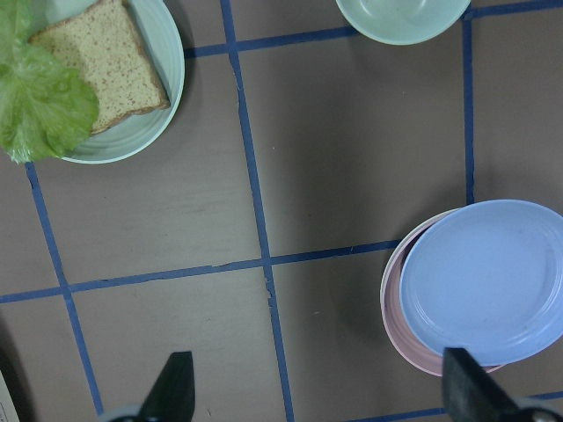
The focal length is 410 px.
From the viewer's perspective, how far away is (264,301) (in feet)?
1.63

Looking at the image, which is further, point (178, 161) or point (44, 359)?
point (44, 359)

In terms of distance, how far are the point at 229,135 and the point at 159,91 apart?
0.276 ft

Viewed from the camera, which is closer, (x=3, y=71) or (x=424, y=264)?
(x=3, y=71)

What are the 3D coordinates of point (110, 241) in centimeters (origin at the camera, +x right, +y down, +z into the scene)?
(-20.3, 3.4, 47.8)

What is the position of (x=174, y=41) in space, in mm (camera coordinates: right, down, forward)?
(-110, -172, 410)

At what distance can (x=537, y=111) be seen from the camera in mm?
449

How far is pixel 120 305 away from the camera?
49.6 centimetres

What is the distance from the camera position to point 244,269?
0.49 m

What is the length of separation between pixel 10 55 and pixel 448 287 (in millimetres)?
530

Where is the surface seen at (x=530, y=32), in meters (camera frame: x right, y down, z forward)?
(0.261, -0.191, 0.429)

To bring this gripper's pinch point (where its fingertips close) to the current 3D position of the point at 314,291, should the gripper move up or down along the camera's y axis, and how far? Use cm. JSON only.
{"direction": "down", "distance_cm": 3.9}

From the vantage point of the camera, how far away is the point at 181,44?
401 mm

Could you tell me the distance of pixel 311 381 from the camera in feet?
1.72

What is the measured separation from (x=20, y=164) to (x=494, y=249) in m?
0.55

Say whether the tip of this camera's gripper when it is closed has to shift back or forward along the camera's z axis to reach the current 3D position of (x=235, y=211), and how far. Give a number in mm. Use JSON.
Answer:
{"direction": "forward", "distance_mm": 311}

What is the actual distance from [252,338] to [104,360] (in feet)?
0.62

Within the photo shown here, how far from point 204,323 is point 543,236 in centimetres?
40.4

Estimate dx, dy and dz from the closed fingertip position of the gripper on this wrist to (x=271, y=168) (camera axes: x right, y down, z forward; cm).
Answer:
(-2.6, -10.8, 30.0)

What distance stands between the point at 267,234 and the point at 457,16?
29.2cm

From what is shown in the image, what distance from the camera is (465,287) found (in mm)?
495

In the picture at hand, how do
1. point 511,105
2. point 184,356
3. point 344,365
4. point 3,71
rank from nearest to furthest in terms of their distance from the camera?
point 184,356 → point 3,71 → point 511,105 → point 344,365

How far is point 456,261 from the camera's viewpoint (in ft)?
1.59

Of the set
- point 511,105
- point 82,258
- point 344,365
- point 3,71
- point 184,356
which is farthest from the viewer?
point 344,365

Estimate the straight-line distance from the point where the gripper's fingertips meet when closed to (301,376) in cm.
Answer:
39.4

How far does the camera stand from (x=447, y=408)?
0.471 ft

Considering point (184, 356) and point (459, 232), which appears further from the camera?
point (459, 232)
